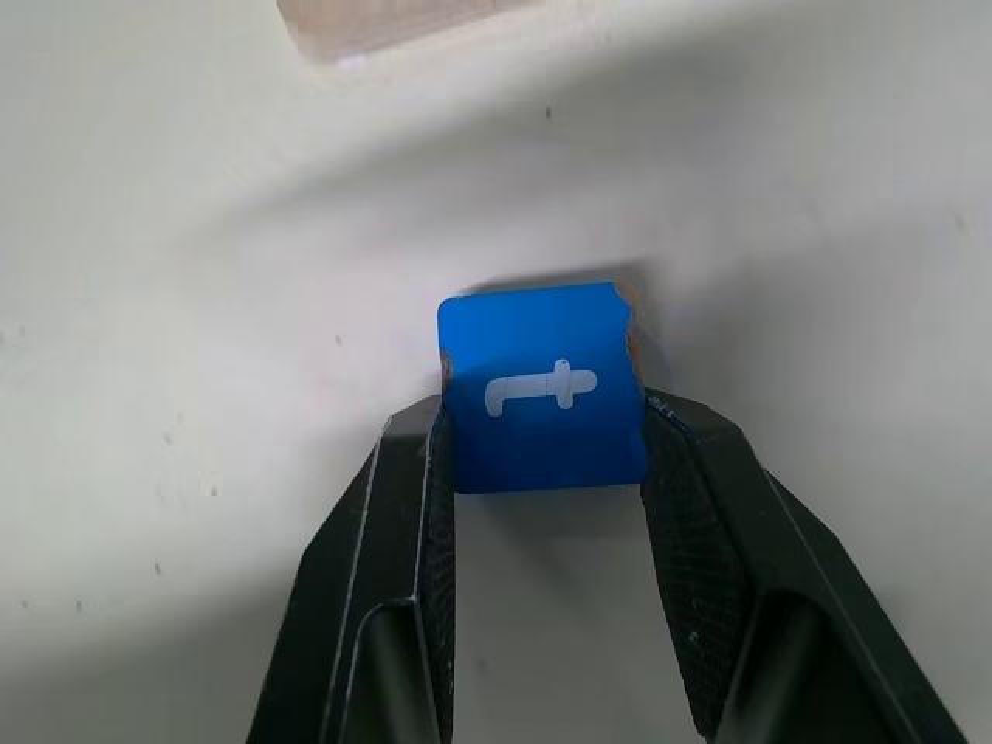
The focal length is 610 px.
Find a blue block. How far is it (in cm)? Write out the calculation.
Location: (543, 386)
Opposite edges: (534, 290), (550, 487)
Apparent size = √((550 - 534)² + (487 - 290)²) = 198 px
True size ≈ 2.9 cm
Depth = focal length · true size / apparent size = 610 · 2.9 / 198 = 8.9 cm
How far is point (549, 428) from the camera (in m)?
0.090
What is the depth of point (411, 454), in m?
0.075
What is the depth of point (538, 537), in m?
0.102
